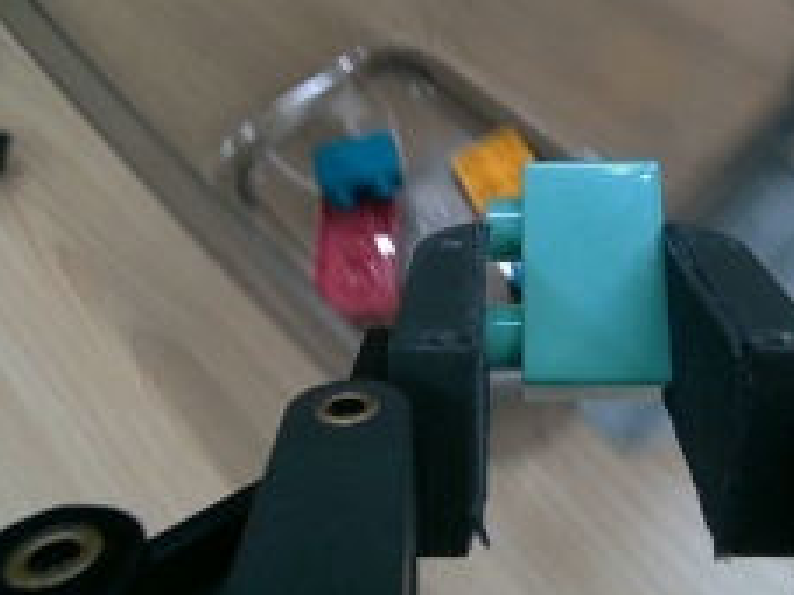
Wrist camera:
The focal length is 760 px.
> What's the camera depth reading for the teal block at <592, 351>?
0.092 m.
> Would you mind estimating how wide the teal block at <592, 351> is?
0.017 m.
